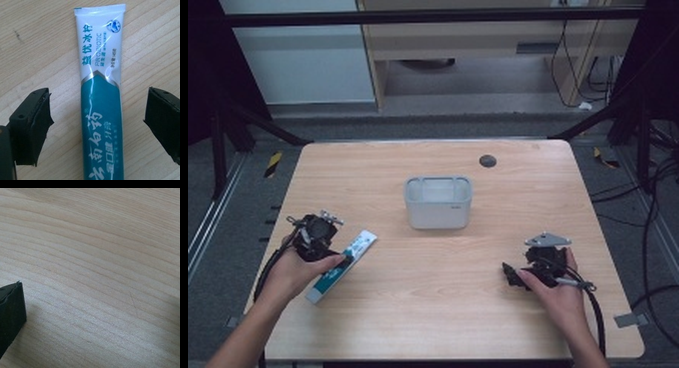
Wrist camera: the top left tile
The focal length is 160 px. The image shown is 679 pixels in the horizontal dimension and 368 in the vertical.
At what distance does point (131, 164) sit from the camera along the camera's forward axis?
0.142 m

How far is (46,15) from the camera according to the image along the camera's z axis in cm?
15.5

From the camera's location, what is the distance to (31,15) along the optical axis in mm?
155

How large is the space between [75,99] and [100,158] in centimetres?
5.4

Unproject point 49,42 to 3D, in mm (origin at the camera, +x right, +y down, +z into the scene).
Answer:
(-38, -45, 152)

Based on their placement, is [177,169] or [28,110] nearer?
[28,110]

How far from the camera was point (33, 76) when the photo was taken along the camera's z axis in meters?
0.148

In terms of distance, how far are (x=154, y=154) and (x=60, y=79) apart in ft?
0.347

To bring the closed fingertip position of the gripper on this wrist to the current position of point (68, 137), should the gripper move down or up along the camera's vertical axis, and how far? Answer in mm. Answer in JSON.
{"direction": "down", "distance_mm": 36}

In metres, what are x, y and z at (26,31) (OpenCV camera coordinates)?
(-0.061, -0.056, 0.153)

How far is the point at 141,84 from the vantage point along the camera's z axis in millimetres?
150

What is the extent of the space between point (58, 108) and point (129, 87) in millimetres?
67

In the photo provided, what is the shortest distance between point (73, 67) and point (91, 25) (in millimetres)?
40

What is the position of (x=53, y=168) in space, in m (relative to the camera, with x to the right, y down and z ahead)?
(-0.032, 0.069, 0.140)

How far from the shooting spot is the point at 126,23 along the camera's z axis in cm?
15.6

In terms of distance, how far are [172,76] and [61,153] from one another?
0.122 metres

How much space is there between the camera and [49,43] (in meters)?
0.152

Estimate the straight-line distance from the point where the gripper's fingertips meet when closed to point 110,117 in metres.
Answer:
0.023

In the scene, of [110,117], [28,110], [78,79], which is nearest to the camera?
[28,110]

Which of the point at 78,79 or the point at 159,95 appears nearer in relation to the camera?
the point at 159,95

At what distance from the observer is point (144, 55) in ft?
0.502

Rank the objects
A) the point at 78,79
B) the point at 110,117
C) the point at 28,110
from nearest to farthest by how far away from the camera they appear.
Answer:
1. the point at 28,110
2. the point at 110,117
3. the point at 78,79

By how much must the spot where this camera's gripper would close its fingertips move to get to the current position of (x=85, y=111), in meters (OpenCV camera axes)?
(-0.007, 0.010, 0.012)

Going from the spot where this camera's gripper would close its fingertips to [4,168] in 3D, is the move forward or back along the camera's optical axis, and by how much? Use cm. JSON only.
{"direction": "back", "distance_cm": 6.5}

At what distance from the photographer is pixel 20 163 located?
71mm

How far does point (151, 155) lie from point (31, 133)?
4.48 inches
